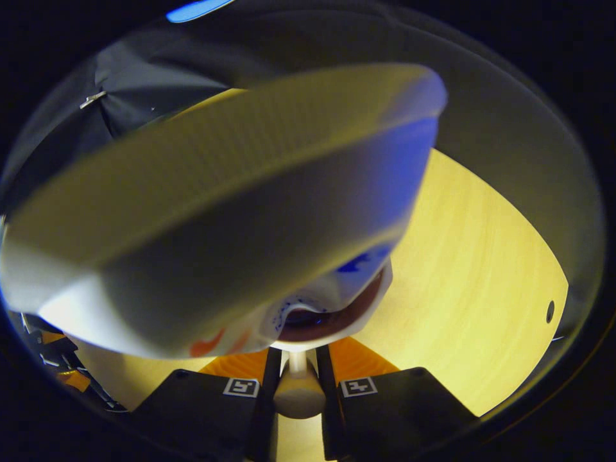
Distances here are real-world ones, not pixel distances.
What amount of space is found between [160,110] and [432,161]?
0.831 metres

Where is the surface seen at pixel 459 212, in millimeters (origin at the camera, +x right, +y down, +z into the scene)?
(200, -30, 217)

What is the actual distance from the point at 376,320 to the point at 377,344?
2.7 centimetres

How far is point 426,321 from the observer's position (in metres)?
0.161

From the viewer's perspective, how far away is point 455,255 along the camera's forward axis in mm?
191

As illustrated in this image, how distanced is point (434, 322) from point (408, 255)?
85 mm

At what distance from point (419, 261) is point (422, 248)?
1.7 cm

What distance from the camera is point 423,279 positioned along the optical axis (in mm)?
181

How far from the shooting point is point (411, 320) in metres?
0.163

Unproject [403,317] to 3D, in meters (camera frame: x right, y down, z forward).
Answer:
(0.092, 0.091, 0.165)

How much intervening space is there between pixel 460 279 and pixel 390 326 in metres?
0.103

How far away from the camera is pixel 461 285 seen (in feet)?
0.573

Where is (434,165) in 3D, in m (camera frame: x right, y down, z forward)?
(0.190, -0.113, 0.254)

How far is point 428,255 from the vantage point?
19.2cm

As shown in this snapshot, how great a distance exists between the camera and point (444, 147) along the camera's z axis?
255 millimetres

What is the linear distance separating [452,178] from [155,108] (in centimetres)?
88.4

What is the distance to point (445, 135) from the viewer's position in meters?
0.232

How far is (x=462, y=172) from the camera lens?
251mm
